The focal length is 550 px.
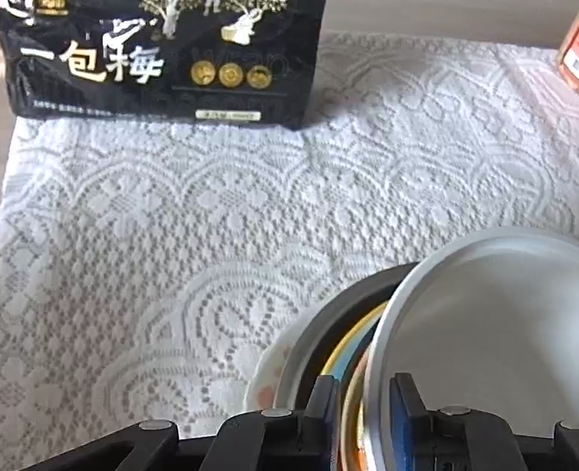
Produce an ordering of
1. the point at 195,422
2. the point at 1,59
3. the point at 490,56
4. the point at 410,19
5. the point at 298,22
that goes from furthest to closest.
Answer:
the point at 410,19 → the point at 1,59 → the point at 490,56 → the point at 298,22 → the point at 195,422

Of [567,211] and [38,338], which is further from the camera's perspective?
[567,211]

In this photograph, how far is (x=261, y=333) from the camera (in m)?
0.331

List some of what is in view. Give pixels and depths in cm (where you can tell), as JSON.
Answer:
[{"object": "white round plate", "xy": [521, 312], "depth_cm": 19.6}, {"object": "white lace tablecloth", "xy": [180, 238]}]

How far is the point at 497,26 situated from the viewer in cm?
140.5

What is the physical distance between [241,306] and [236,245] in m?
0.047

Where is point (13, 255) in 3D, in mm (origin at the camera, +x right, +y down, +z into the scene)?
(-187, 12, 341)

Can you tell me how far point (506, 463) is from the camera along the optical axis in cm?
7.7

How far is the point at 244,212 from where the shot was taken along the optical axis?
0.384m

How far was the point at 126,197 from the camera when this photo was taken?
378 millimetres

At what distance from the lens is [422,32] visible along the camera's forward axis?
4.311 feet

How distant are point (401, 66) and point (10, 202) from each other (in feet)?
1.203

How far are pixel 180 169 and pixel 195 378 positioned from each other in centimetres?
15.9

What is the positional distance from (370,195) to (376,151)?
4.7 centimetres

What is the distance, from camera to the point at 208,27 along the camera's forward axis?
0.360 m

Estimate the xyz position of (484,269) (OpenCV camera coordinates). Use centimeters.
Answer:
(6.8, 1.2, 18.5)

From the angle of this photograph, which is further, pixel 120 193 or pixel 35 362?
pixel 120 193

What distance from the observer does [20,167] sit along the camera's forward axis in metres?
0.384
